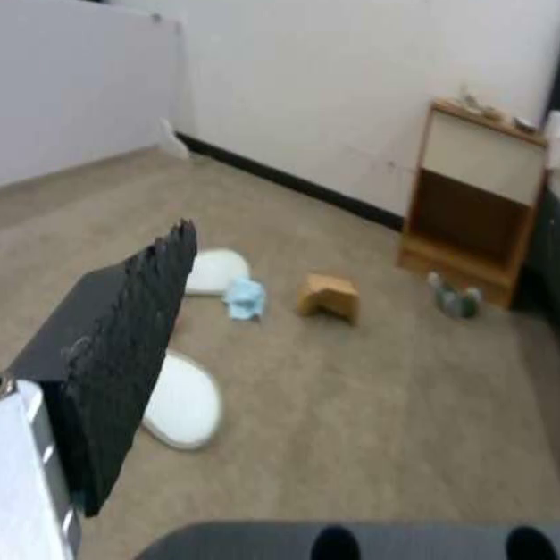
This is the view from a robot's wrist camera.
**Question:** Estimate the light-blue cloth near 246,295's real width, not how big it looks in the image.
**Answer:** about 3.8 in

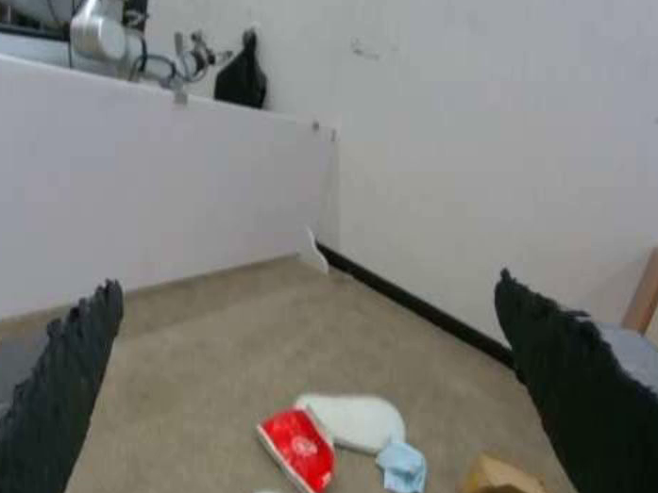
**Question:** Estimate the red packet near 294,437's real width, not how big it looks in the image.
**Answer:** about 3.9 in

